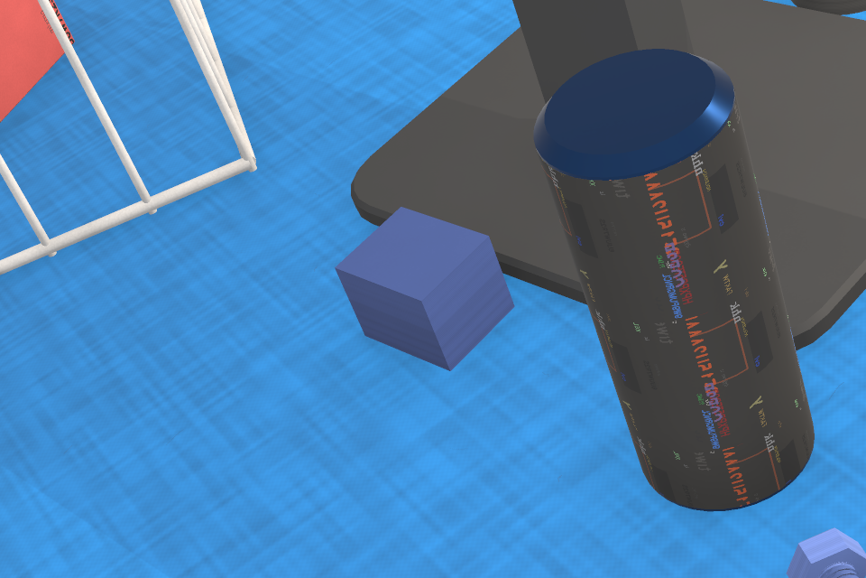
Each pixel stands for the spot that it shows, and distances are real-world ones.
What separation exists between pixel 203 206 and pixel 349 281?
0.461 ft

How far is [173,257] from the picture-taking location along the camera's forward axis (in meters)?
0.690

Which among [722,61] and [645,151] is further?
[722,61]

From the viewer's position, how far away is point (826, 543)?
45.7cm

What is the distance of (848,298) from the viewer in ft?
1.787

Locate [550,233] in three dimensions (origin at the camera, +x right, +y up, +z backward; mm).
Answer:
(42, 20, -610)

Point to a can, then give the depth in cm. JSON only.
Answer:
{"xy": [679, 275], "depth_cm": 43.9}

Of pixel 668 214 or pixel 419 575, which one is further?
pixel 419 575

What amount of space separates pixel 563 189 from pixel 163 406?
237 mm

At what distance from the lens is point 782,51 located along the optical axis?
25.62 inches

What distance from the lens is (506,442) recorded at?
1.806 ft

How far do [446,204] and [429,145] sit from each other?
4.2 cm

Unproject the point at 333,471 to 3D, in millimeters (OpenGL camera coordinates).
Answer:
(-33, -61, -565)

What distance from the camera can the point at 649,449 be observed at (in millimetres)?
493

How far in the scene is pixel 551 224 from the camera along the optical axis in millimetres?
614

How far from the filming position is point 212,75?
2.268 ft

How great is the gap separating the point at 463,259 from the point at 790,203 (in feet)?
0.375

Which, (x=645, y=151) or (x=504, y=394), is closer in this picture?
(x=645, y=151)
